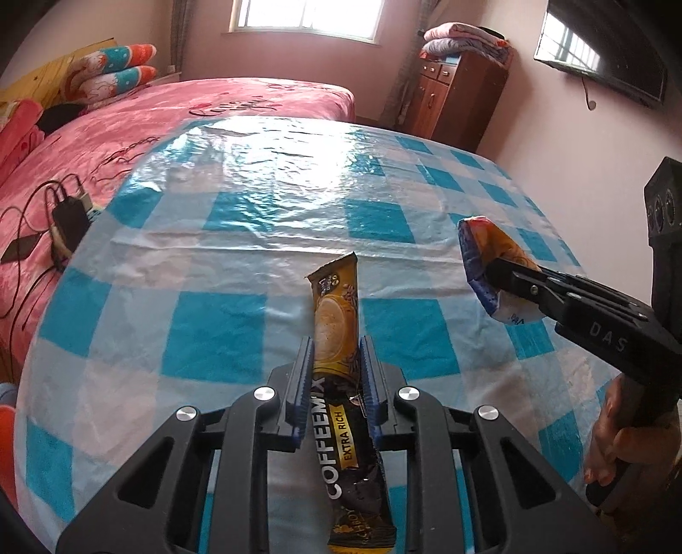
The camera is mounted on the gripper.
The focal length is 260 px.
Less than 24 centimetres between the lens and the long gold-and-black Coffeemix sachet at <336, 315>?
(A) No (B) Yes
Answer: (B)
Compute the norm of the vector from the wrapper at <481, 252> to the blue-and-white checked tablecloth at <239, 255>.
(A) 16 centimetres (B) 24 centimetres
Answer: (A)
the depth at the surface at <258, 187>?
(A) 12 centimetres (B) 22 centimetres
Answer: (B)
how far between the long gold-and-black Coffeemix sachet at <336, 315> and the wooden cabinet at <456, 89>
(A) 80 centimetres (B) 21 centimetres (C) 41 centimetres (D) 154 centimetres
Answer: (D)
